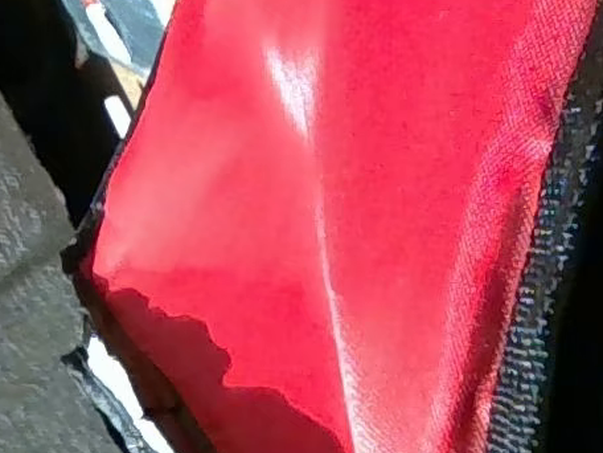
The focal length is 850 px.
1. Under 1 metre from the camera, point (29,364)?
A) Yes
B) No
A
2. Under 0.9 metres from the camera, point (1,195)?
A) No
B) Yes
B
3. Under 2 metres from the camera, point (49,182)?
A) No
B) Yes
B
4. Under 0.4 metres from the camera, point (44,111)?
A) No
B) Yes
A
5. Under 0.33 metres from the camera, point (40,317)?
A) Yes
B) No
B
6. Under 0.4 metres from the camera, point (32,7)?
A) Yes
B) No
B
